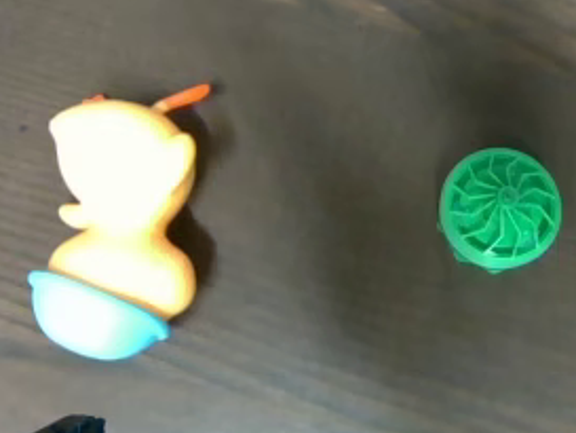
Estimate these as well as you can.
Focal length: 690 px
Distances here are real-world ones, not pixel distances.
(1) Say how far the spot at pixel (256, 334) is from the spot at pixel (81, 248).
Solution: about 7.8 cm
(2) Give me the range from the camera to the spot at pixel (439, 311).
Solution: about 29.3 cm
(3) What's the distance to the spot at pixel (393, 134) from the camera position?
Solution: about 31.6 cm
(4) Give me the direct distance from the spot at pixel (439, 311) to the spot at pixel (146, 317).
Solution: about 11.9 cm
(5) how far is the spot at pixel (231, 224) from the spot at pixel (319, 294) in real life
Solution: about 5.0 cm
(6) depth of the spot at pixel (231, 224)
Solution: about 31.4 cm
